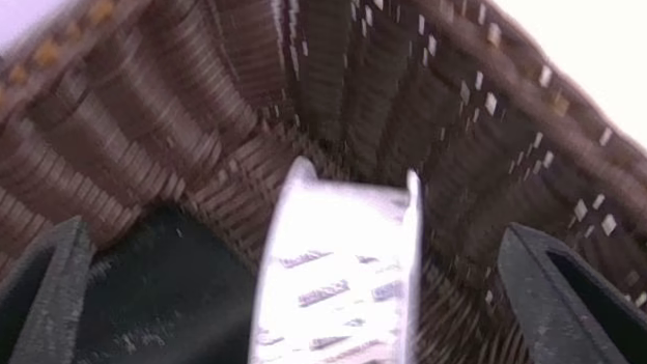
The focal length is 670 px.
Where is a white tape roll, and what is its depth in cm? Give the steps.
Location: (332, 358)
Edge pixels: (250, 341), (413, 356)
Size in the image = √((413 − 250)² + (356 − 341)²) = 164 px
Real size ≈ 4.0 cm
Distance = focal length × real size ÷ size in the image = 670 × 4.0 ÷ 164 = 16.3 cm
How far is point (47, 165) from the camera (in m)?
0.23
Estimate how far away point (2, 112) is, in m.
0.20
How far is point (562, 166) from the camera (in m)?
0.18
